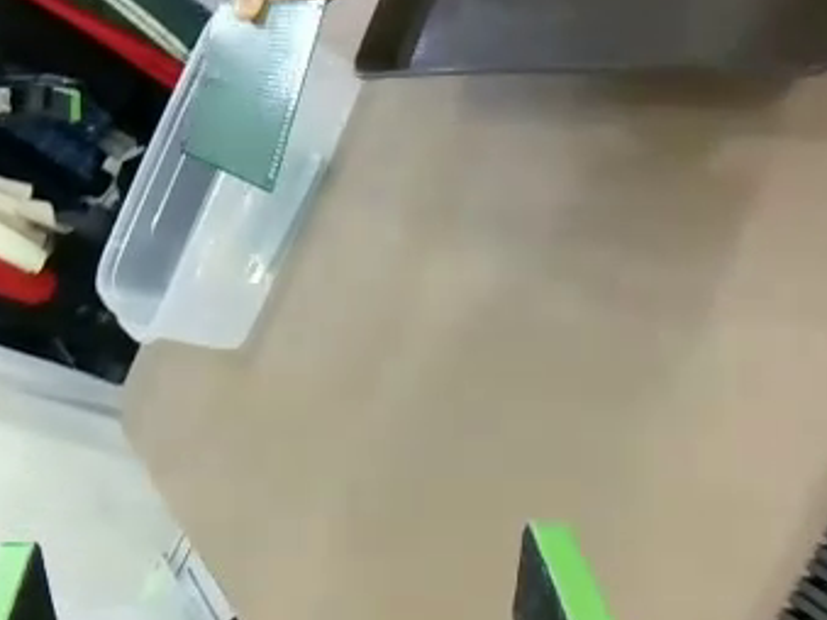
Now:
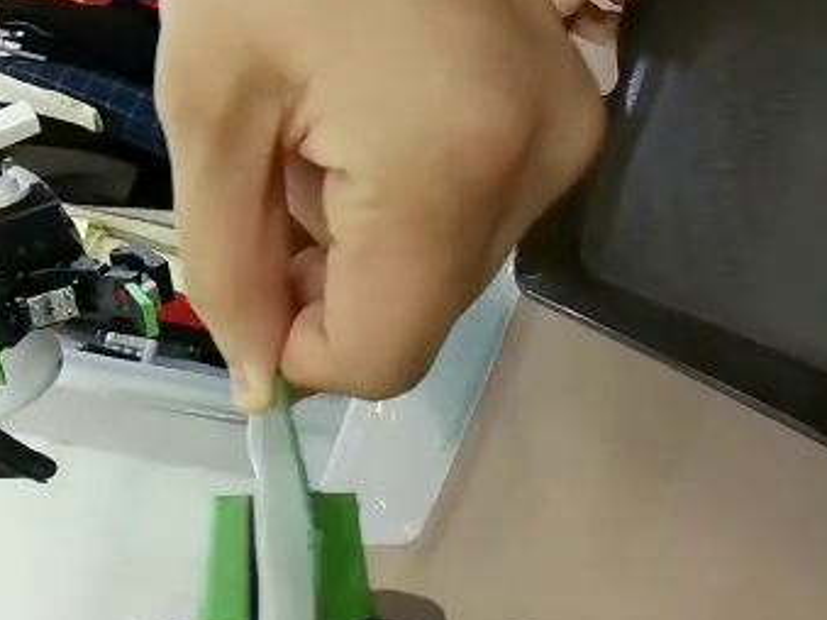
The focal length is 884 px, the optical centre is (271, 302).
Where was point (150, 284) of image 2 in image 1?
[70, 90]
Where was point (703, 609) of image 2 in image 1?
[474, 300]
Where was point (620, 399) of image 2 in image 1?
[409, 193]
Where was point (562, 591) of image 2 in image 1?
[365, 333]
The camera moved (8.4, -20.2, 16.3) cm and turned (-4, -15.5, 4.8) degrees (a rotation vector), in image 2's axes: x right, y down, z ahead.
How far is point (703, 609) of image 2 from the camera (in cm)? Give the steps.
Match in image 1: (474, 300)
Lens distortion: too large to triangulate
Depth by eye ~ 36.3 cm
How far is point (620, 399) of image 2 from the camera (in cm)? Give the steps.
Match in image 1: (409, 193)
Lens distortion: too large to triangulate
Depth by eye ~ 46.4 cm
